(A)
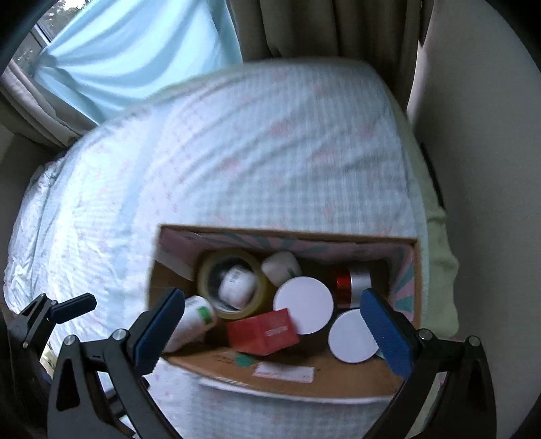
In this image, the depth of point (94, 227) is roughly 41.4 cm.
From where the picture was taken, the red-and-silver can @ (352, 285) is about 21.5 cm away.
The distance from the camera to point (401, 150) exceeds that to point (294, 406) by 8.0 cm.
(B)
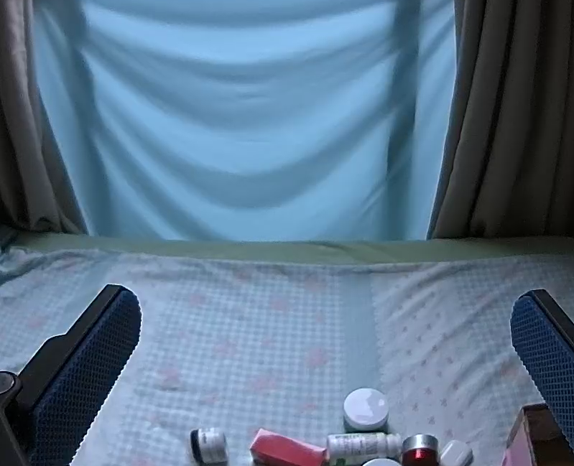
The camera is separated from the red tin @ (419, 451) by 54.7 cm.
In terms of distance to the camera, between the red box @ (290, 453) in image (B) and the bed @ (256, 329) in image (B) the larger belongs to the bed.
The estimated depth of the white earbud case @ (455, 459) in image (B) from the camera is 54.7 cm.
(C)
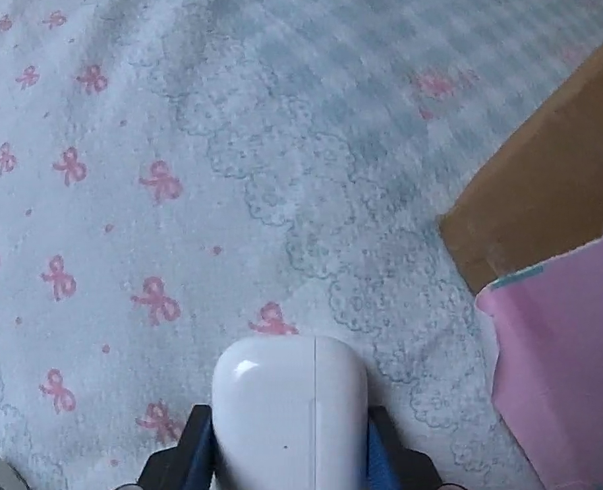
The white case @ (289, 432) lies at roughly 9.5 cm from the camera.
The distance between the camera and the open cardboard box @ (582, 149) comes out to 6.9 cm.
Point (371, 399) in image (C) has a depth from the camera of 11.1 cm.
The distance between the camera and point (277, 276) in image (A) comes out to 24.9 cm.
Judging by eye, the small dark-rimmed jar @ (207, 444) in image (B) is 57.2 cm from the camera.
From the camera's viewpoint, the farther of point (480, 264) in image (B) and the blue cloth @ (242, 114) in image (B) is the blue cloth @ (242, 114) in image (B).
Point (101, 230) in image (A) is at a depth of 40.3 cm.
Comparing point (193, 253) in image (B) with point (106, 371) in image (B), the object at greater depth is point (193, 253) in image (B).
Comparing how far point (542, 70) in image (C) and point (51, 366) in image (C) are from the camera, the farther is point (542, 70) in image (C).
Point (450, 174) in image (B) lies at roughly 99.0 cm from the camera.
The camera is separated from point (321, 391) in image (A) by 15.4 cm.
